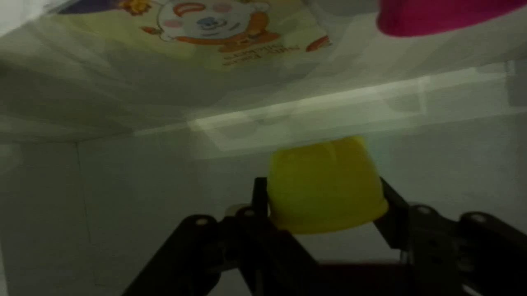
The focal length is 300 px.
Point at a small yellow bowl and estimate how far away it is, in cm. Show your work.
Pixel: (322, 179)
Endpoints: (268, 198), (379, 177)
Span in the image = √((379 − 268)² + (198 − 177)²) = 113 px
Physical span ≈ 5.1 cm
Distance = focal length × physical span ÷ span in the image = 300 × 5.1 ÷ 113 = 13.5 cm
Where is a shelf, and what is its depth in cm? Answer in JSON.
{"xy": [123, 89], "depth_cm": 29.7}
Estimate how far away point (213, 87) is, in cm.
33.7
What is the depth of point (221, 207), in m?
0.59
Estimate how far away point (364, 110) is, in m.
0.46
